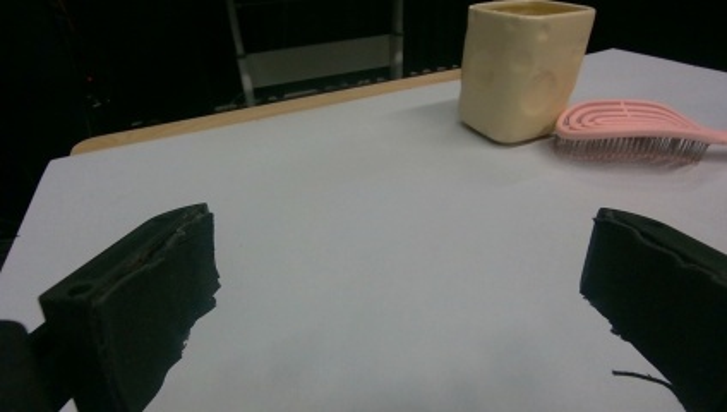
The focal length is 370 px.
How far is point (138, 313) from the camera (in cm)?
6.0
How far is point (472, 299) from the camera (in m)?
0.204
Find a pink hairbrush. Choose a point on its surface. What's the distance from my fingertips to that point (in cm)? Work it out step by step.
Where the fingertips would meet: pixel (395, 231), depth ≈ 11.4 cm
Pink hairbrush: pixel (609, 131), depth ≈ 29.5 cm
Forward = object depth - fingertip depth = 29.5 - 11.4 = 18.1 cm
Right of the fingertips ≈ 18.7 cm
Down from the fingertips ≈ -6.8 cm
Straight-line distance = √(forward² + right² + down²) = √(18.1² + 18.7² + (-6.8)²) = 26.9 cm
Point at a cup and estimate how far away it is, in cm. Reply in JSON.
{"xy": [528, 35], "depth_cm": 28.7}
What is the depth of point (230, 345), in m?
0.185
